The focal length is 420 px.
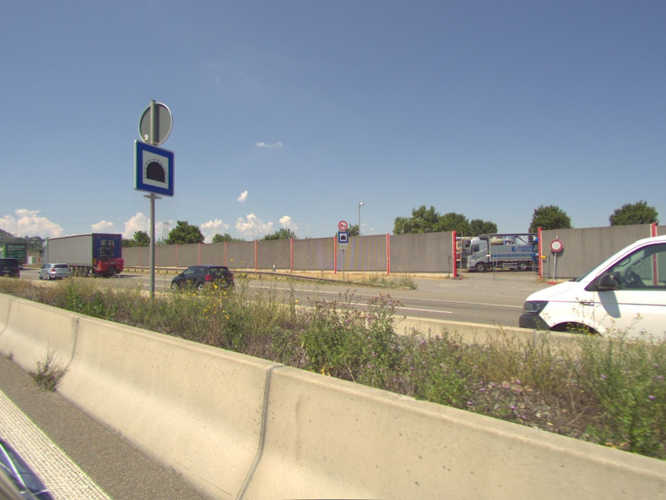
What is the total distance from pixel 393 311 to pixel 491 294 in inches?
394

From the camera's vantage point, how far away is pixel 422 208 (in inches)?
1924

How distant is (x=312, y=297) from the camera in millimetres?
18823

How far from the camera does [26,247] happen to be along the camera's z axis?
207 feet

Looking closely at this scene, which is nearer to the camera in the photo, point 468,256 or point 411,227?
point 468,256

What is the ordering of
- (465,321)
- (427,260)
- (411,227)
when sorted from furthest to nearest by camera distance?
1. (411,227)
2. (427,260)
3. (465,321)

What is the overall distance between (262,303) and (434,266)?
19.1 meters

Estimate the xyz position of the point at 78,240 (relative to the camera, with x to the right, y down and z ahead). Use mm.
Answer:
(-24509, -875, 40250)

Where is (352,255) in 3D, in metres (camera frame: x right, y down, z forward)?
(1.78, 0.50, 37.48)

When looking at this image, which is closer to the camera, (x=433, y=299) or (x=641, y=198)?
(x=433, y=299)

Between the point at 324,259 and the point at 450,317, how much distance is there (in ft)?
91.9

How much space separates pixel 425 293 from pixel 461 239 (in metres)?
10.7

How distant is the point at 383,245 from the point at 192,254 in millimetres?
31064

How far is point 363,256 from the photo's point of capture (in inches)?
1444

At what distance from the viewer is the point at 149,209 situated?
7.29 m

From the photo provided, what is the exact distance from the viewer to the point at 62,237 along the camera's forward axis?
43.4 metres

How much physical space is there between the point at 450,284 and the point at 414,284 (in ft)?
11.8

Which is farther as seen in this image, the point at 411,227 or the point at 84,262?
the point at 411,227

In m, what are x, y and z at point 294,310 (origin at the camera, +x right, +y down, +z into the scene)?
(-1.23, 1.91, 13.48)

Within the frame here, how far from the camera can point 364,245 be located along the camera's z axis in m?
36.6

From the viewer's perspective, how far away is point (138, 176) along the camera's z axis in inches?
281

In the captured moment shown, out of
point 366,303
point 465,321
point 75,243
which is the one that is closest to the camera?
point 465,321

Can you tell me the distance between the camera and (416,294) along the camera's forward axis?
68.0 feet
